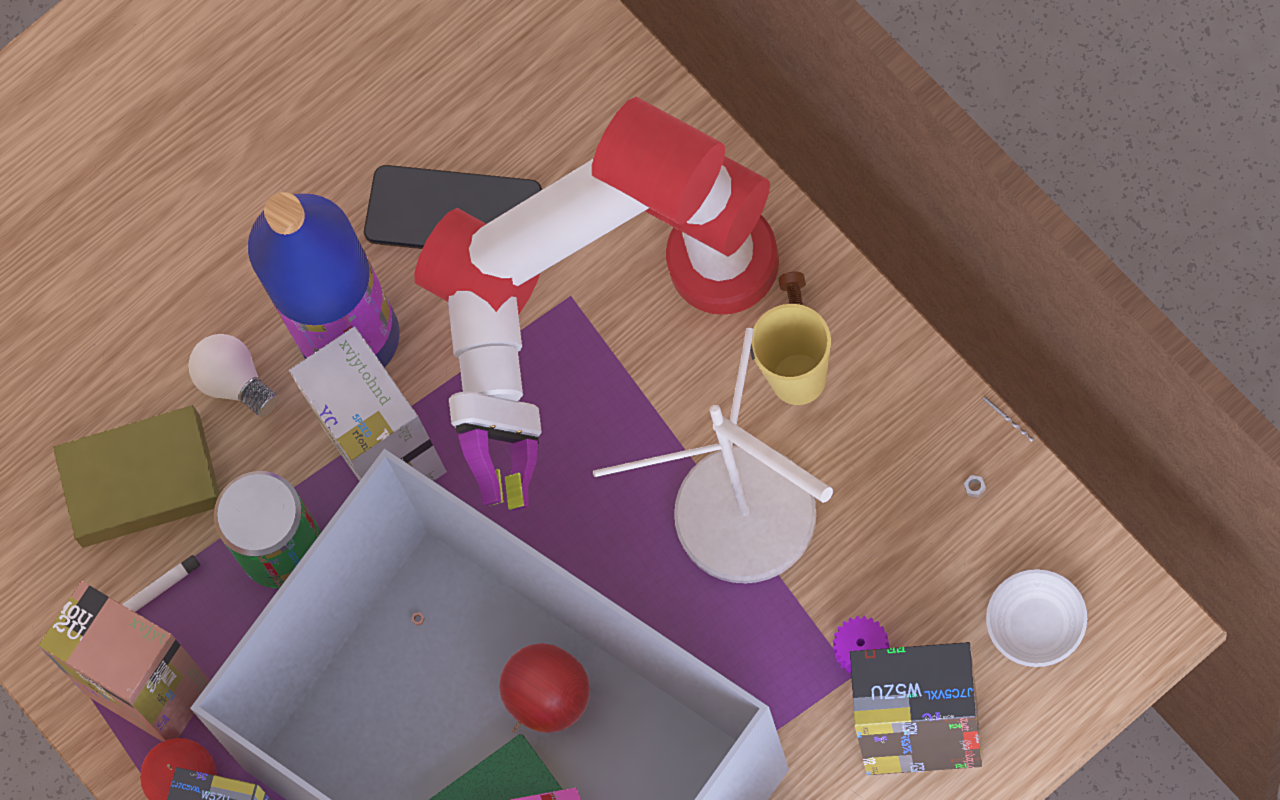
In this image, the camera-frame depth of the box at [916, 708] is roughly 10.7 ft.
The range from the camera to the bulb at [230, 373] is 11.7 ft.
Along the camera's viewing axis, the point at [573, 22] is 12.1 ft out.
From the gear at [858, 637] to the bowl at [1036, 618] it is 0.5 ft.
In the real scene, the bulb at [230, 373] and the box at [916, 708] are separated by 2.3 ft, point to point.
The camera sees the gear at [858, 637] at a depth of 11.3 ft.
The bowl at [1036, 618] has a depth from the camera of 11.3 ft.
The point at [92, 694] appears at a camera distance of 11.4 ft.
